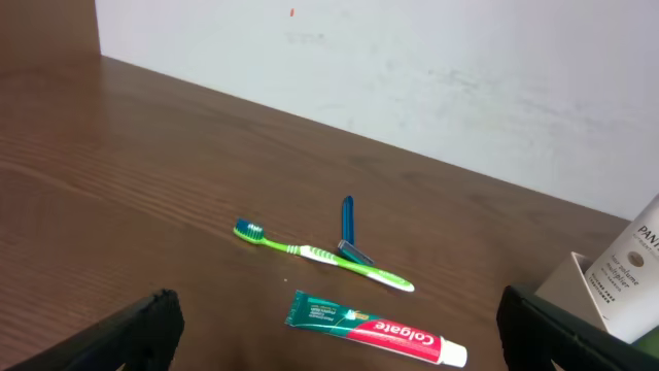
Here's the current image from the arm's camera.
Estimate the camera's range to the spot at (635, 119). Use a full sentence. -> The photo places the spot at (635, 119) at a depth of 51.9 centimetres.
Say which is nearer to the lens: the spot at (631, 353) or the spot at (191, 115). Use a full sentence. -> In the depth comparison of the spot at (631, 353) and the spot at (191, 115), the closer one is the spot at (631, 353).
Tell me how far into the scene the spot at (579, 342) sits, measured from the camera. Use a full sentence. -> The spot at (579, 342) has a depth from the camera of 6.4 centimetres.
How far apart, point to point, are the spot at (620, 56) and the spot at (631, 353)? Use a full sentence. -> Measured in 3D, the distance from the spot at (620, 56) to the spot at (631, 353) is 60.0 centimetres.
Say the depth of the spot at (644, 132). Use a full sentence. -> By my estimate, the spot at (644, 132) is 52.7 centimetres from the camera.
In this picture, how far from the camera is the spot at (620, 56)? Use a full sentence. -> The estimated depth of the spot at (620, 56) from the camera is 48.1 centimetres.
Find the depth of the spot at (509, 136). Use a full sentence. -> By my estimate, the spot at (509, 136) is 56.8 centimetres from the camera.
